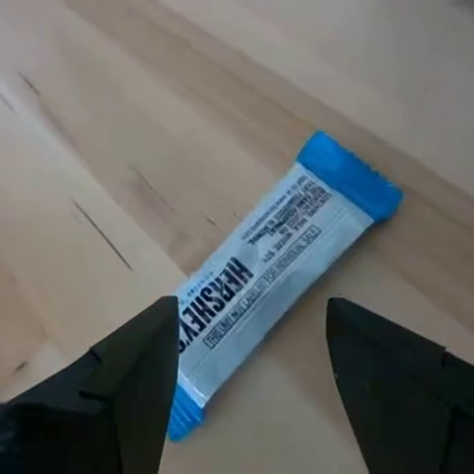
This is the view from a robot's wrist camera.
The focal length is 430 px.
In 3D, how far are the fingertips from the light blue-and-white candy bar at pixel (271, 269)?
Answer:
16 mm.
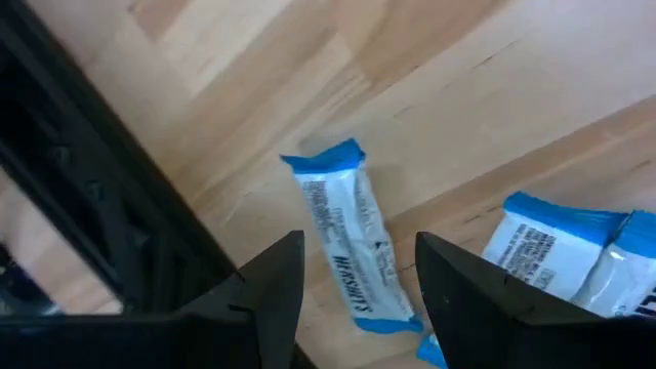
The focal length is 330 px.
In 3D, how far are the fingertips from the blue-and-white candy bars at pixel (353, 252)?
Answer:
27 mm.
